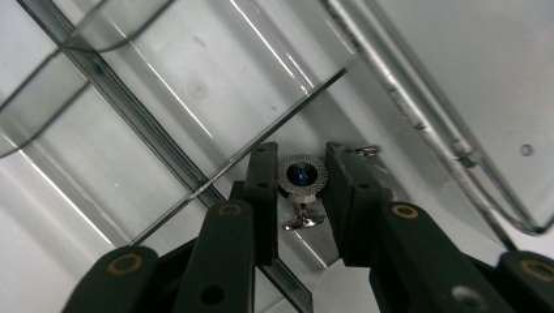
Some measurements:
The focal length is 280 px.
**If you stretched a string from the spot at (246, 43) straight to the small silver cufflink at (301, 176), how long would it be?**
50mm

**is the small silver cufflink at (301, 176) closer than 40mm to the camera**
No

**Work out how far the spot at (361, 227) is from the camera's viewpoint.**
73mm

